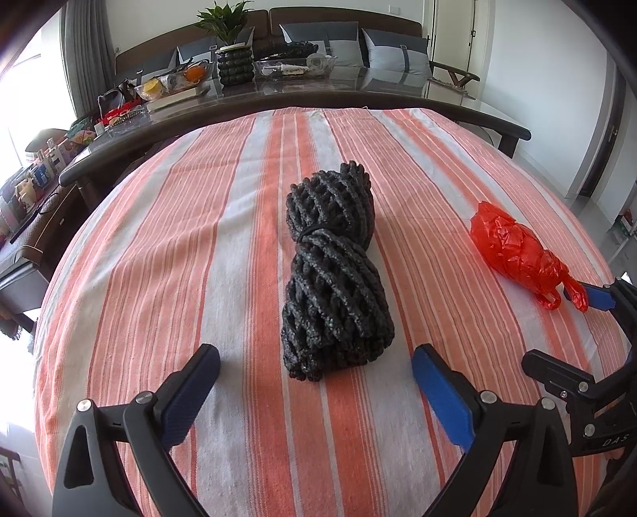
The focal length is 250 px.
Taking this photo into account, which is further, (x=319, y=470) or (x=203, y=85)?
(x=203, y=85)

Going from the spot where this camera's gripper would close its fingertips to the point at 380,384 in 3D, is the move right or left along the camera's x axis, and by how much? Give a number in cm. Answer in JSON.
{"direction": "right", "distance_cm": 3.1}

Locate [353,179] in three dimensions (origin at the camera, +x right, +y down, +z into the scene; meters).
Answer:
(0.023, -0.056, 0.133)

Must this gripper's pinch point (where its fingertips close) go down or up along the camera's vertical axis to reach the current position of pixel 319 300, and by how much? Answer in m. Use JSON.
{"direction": "up", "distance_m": 0.026}

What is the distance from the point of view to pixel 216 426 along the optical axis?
0.090 meters

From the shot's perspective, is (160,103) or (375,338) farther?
(160,103)

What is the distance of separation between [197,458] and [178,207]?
0.191 meters

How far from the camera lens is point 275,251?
0.152m

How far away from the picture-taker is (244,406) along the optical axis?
3.84 inches

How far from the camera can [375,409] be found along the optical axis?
0.096 metres

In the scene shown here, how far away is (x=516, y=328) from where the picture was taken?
114 mm

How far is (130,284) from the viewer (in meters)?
0.136

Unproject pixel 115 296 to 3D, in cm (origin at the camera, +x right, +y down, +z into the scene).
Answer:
(-14.0, 1.5, 13.0)

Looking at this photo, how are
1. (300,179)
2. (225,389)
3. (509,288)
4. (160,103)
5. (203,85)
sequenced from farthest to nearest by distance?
1. (203,85)
2. (160,103)
3. (300,179)
4. (509,288)
5. (225,389)

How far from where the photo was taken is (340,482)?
75mm

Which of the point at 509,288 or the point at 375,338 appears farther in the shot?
the point at 509,288

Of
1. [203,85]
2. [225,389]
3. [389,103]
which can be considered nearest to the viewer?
[225,389]

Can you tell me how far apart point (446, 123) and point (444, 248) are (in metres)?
0.319

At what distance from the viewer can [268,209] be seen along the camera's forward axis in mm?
178

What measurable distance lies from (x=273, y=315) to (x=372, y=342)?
0.056 metres

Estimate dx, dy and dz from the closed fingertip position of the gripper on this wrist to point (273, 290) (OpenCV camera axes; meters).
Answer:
(-0.022, -0.026, 0.005)

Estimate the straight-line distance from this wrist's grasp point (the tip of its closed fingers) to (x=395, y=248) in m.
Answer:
0.078

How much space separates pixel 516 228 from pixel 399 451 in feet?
0.494

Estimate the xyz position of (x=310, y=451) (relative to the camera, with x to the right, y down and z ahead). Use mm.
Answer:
(-1, 76, 85)

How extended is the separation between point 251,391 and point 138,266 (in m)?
0.122

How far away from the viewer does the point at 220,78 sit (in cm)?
49.3

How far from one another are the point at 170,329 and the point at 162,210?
124 mm
